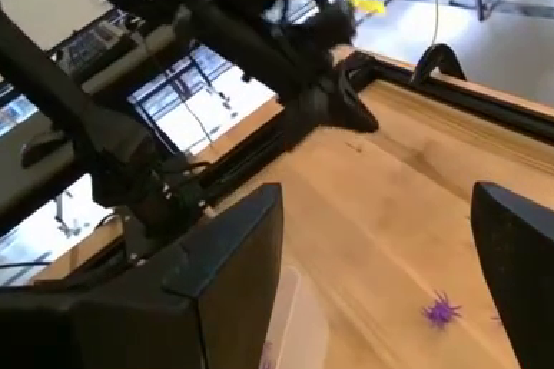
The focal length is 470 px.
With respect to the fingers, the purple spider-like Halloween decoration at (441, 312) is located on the right.
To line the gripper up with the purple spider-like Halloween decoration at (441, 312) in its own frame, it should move 2.7 in to the right and 8.4 in down.
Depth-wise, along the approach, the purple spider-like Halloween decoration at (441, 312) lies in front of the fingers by 7.6 in.
